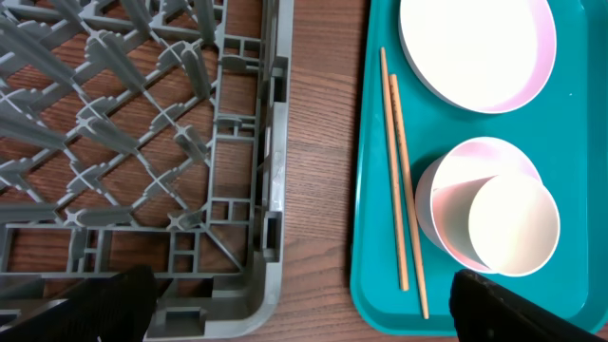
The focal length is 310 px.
Robot, is the teal tray seen at [556, 128] under 9in from your finger tips?
[A] Yes
[B] No
-> B
